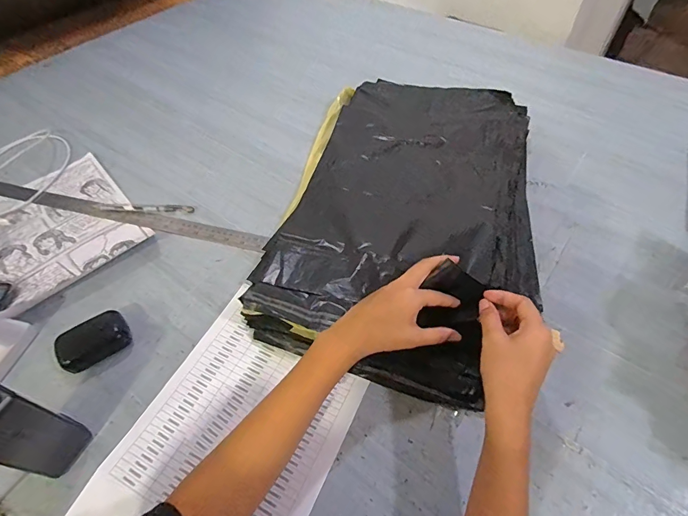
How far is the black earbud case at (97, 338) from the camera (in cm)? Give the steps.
Edges: (57, 362), (127, 323)
Physical size across the view ≈ 9.7 cm
Apparent size = √((127 − 57)² + (362 − 323)²) = 80 px
Focal length ≈ 390 px
Depth = focal length × physical size / apparent size = 390 × 9.7 / 80 = 47.3 cm
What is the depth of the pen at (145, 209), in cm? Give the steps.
Edges: (97, 207), (195, 209)
Physical size across the view ≈ 15.7 cm
Apparent size = √((195 − 97)² + (209 − 207)²) = 98 px
Depth = focal length × physical size / apparent size = 390 × 15.7 / 98 = 62.5 cm
